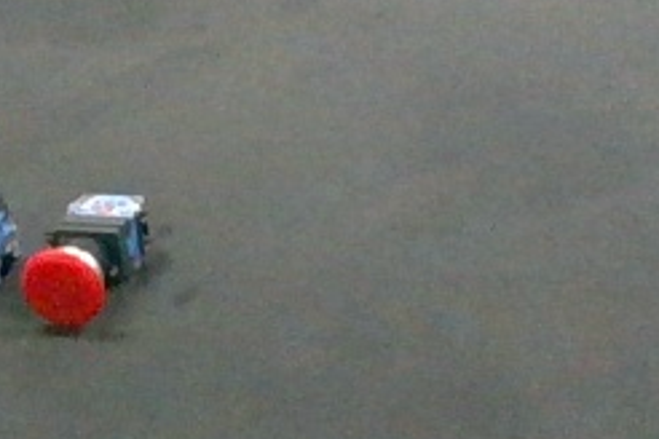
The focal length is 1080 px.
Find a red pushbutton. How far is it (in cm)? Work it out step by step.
Location: (65, 290)
Opposite edges: (34, 254), (94, 315)
Size in pixels = sqrt((94 - 34)**2 + (315 - 254)**2) = 86 px
Actual size ~ 3.8 cm
Depth = focal length * actual size / size in pixels = 1080 * 3.8 / 86 = 47.7 cm
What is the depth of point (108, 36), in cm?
86.2
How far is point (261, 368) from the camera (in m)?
0.479
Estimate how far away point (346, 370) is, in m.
0.478
